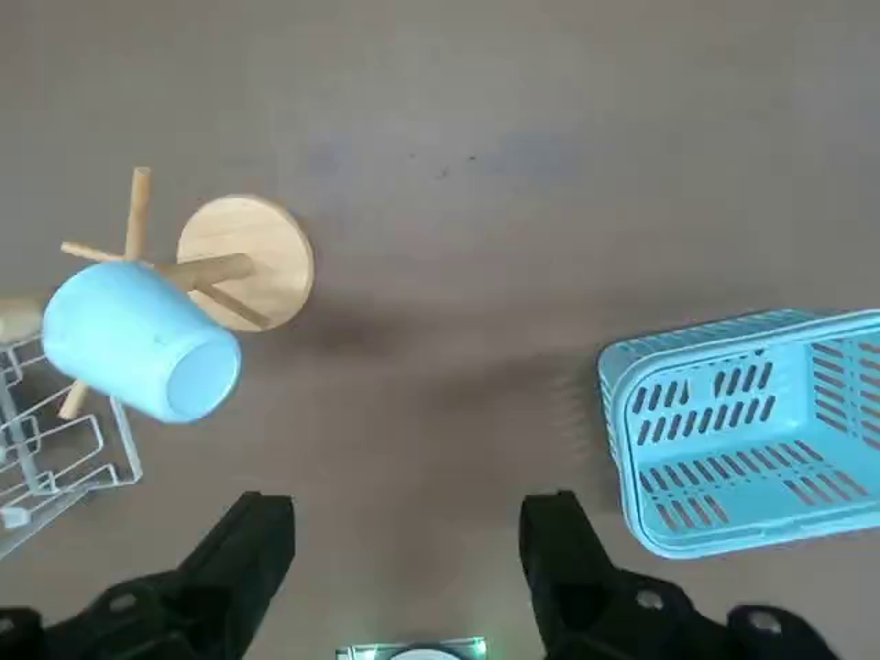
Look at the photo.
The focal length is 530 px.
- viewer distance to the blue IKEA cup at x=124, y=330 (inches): 10.7
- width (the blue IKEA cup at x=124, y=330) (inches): 2.6
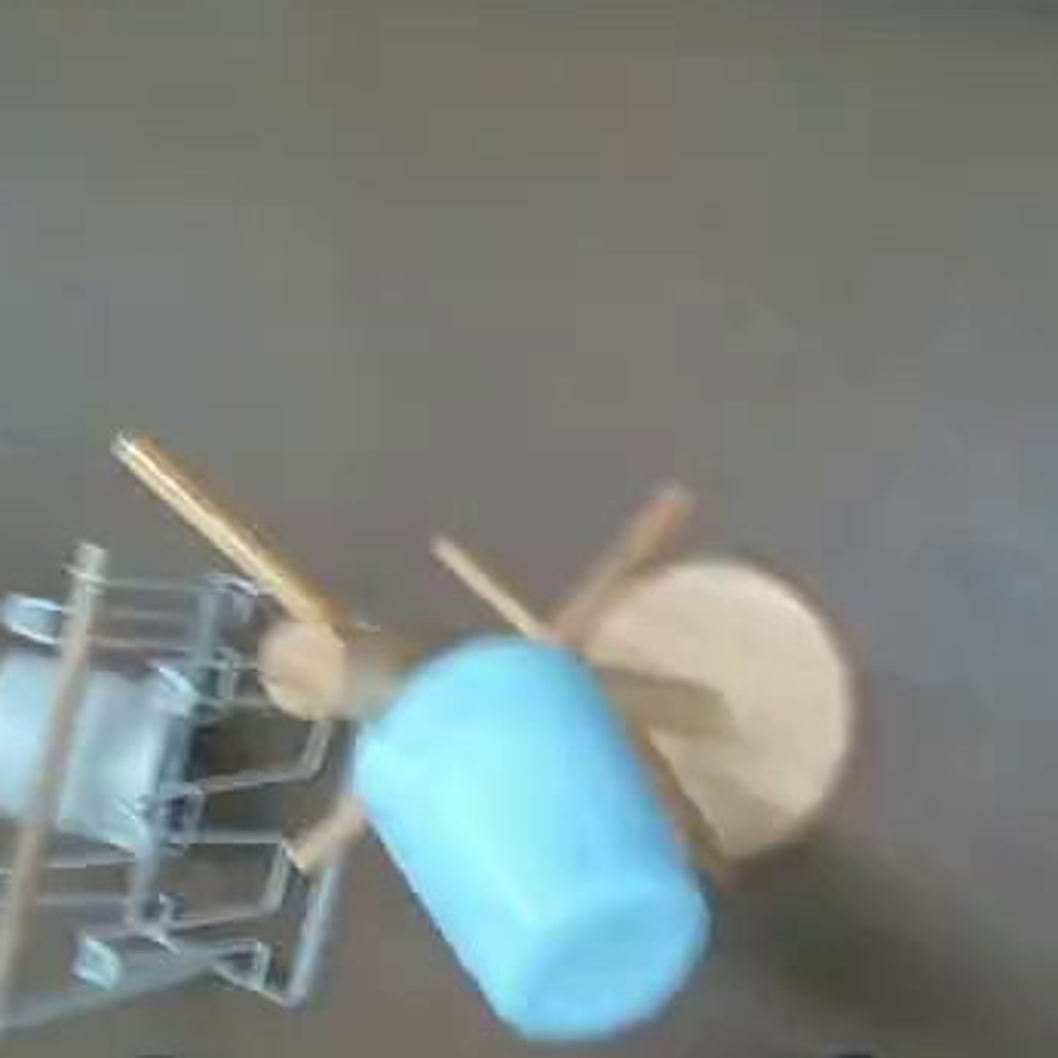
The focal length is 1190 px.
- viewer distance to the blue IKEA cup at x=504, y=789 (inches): 11.3
